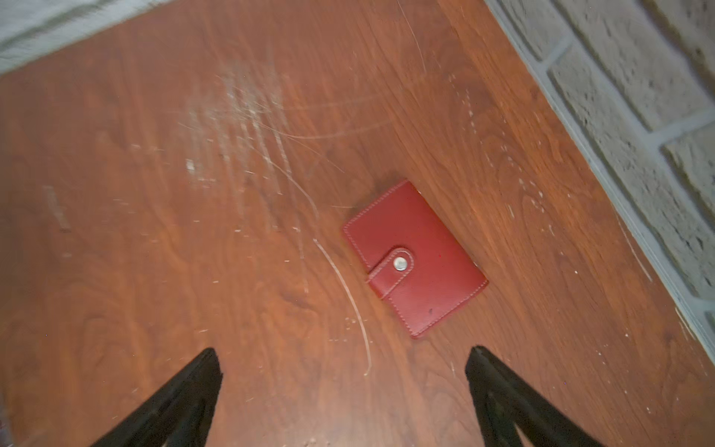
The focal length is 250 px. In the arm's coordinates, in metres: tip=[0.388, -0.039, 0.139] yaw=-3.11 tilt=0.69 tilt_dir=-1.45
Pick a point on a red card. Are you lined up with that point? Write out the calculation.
Red card: pixel (423, 273)
Where the gripper would land if lowered straight down: (352, 313)
Gap right in the image ≈ 0.058 m
Gap up in the image ≈ 0.030 m
Image right, in the arm's axes = (cos(yaw), sin(yaw)) = (cos(-3.11), sin(-3.11)) = (-1.000, -0.032)
Image up, in the arm's axes = (-sin(yaw), cos(yaw)) = (0.032, -1.000)
Move = gap right * image right + gap up * image up = 0.058 * (-1.000, -0.032) + 0.030 * (0.032, -1.000) = (-0.057, -0.032) m
New position = tip + move = (0.388, -0.039) + (-0.057, -0.032) = (0.331, -0.071) m
Length of the move = sqrt((-0.057)^2 + (-0.032)^2) = 0.065 m
Lined up (within 0.02 m)? 0.065 >= 0.02, so no
